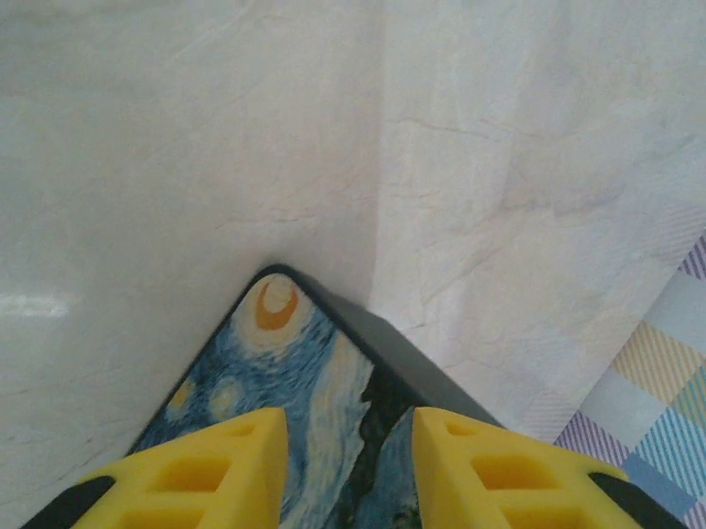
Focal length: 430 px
**Question:** Estimate, in the real 3D scene, the distance from the surface at column 568, row 171 to the swirl-printed lid at column 276, row 364. Tell me briefly.
**Answer:** Somewhere around 220 mm.

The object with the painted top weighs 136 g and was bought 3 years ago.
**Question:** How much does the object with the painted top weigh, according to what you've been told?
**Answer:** It weighs 136 g.

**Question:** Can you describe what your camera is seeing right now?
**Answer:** Between two yellow gripper fingers is a dark-edged, box-like object with a swirling painted night sky on top, resting on a pale marbled surface with a patchwork-patterned cloth off to the right.

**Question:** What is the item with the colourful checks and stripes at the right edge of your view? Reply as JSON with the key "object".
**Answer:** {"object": "patterned cloth"}

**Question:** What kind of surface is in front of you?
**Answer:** A pale, marble-look surface

